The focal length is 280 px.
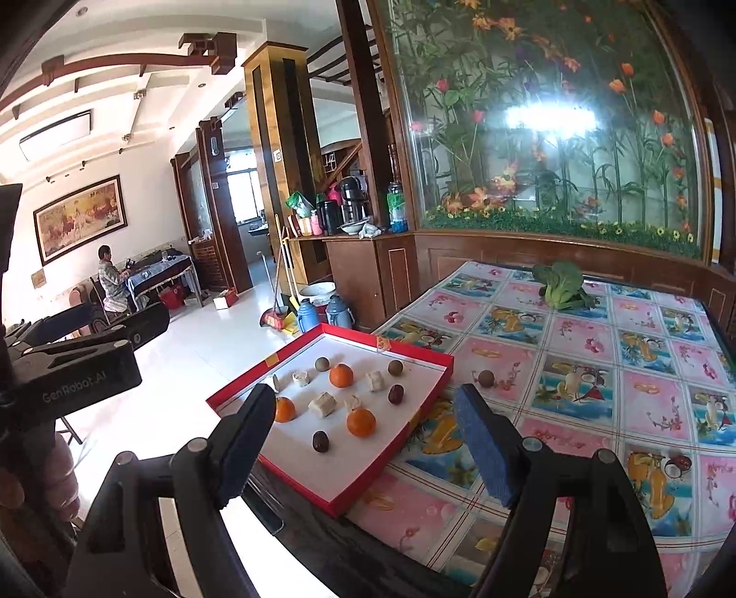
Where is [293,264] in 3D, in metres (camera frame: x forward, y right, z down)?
(2.254, -0.585, -0.382)

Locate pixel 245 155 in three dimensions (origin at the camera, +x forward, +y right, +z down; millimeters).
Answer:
(4664, -2377, -3083)

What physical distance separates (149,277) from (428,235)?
126.38 inches

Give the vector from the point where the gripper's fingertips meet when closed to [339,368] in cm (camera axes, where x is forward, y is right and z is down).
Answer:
(25.0, -3.6, 4.2)

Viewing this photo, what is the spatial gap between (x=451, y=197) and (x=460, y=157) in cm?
23.7

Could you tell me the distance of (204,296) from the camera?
11.637 ft

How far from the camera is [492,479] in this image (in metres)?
0.07

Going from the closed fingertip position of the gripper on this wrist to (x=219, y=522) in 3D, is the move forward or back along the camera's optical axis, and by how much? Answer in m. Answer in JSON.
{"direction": "back", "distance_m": 0.082}

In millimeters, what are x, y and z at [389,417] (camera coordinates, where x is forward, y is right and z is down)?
(323, 29, 128)

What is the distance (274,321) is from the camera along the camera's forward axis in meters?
2.35

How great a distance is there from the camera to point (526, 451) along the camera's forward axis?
0.228 feet

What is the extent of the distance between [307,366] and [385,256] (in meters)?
1.30

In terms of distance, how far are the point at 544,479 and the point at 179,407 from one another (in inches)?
78.38

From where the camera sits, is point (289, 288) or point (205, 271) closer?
point (289, 288)

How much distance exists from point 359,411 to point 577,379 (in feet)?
1.03

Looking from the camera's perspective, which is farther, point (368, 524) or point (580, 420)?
point (580, 420)

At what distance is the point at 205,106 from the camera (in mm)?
2407

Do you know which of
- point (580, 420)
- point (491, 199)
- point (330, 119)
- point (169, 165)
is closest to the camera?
point (580, 420)

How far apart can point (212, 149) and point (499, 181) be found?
340.9cm

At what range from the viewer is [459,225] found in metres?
1.46

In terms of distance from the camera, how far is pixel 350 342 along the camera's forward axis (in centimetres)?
49.1

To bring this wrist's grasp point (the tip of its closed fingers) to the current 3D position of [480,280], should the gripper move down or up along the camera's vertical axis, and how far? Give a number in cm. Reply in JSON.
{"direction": "up", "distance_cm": 11.6}

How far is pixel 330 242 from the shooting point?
71.85 inches

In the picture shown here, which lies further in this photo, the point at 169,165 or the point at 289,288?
the point at 169,165

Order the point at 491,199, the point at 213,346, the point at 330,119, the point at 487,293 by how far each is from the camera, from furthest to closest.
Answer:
the point at 330,119 → the point at 213,346 → the point at 491,199 → the point at 487,293

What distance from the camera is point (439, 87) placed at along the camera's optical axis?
3.803ft

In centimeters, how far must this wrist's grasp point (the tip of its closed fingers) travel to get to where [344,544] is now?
18.2
